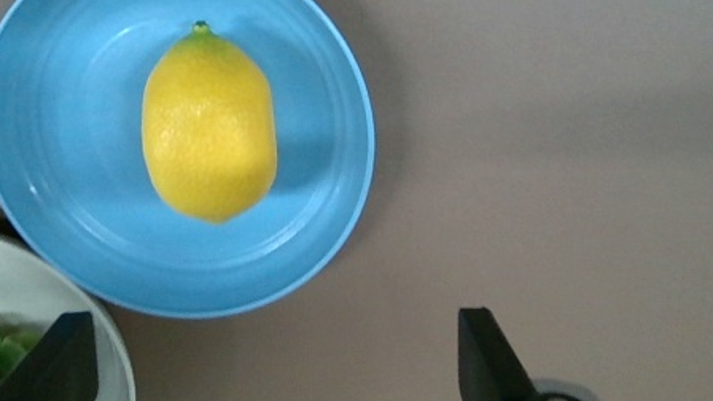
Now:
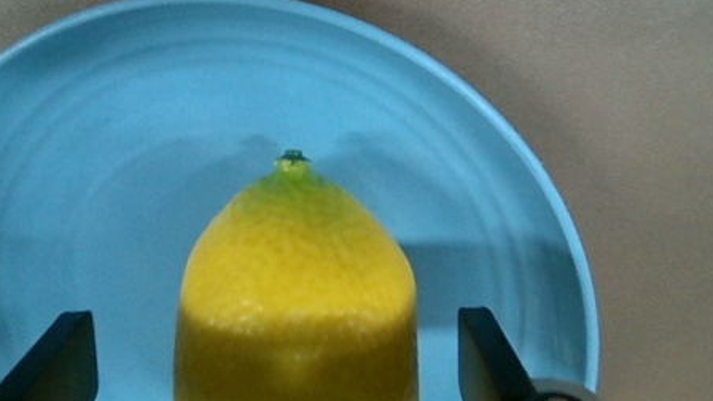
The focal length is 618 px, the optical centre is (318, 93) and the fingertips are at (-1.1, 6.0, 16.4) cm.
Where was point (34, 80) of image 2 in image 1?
out of view
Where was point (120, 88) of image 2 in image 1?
out of view
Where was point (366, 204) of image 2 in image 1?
[243, 49]
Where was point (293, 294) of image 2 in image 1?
[196, 82]
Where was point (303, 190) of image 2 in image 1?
[204, 39]
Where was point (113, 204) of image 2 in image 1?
[107, 66]
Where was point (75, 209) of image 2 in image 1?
[86, 70]
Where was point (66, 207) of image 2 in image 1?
[80, 70]
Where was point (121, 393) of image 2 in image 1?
[124, 192]
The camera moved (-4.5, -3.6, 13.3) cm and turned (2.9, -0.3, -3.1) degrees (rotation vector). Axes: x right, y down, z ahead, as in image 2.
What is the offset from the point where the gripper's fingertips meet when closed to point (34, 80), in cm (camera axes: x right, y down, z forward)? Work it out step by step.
Match in image 1: out of view, so can't triangulate
Estimated depth ≈ 16.6 cm
Right of the camera = (x − centre x) × depth / focal length = (34 − 318) × 16.6 / 618 = -7.6 cm
Down from the camera = (y − centre y) × depth / focal length = (80 − 93) × 16.6 / 618 = -0.3 cm
Offset = (right, down, depth) − fingertips = (-7.6, -0.3, 16.6) − (-1.1, 6.0, 16.4) = (-6.5, -6.3, 0.2) cm
Would closing now pinch that exact spot? no
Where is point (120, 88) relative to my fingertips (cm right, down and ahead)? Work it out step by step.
Match in image 1: out of view, so can't triangulate
Estimated depth ≈ 17.2 cm
Right of the camera = (x − centre x) × depth / focal length = (120 − 318) × 17.2 / 618 = -5.5 cm
Down from the camera = (y − centre y) × depth / focal length = (88 − 93) × 17.2 / 618 = -0.1 cm
Offset = (right, down, depth) − fingertips = (-5.5, -0.1, 17.2) − (-1.1, 6.0, 16.4) = (-4.4, -6.1, 0.8) cm
Would closing now pinch that exact spot? no
